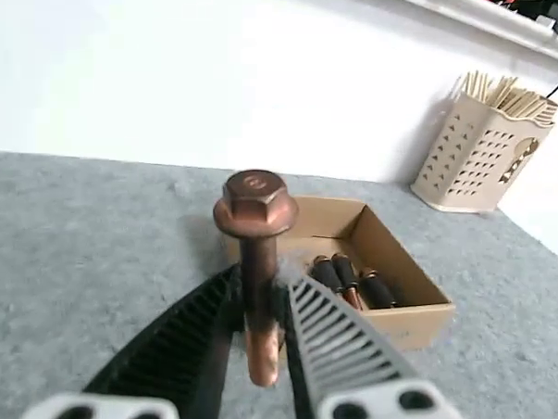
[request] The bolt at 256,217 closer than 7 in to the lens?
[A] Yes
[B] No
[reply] [A] Yes
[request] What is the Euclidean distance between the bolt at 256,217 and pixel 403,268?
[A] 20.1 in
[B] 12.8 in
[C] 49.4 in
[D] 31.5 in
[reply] [B] 12.8 in
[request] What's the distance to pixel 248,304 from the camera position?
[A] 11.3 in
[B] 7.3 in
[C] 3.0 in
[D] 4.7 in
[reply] [D] 4.7 in
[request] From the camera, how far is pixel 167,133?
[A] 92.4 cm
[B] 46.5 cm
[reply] [B] 46.5 cm
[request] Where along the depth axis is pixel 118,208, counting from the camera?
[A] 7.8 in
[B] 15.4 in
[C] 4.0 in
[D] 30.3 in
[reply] [B] 15.4 in
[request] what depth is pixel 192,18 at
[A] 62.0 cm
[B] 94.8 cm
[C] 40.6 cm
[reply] [C] 40.6 cm
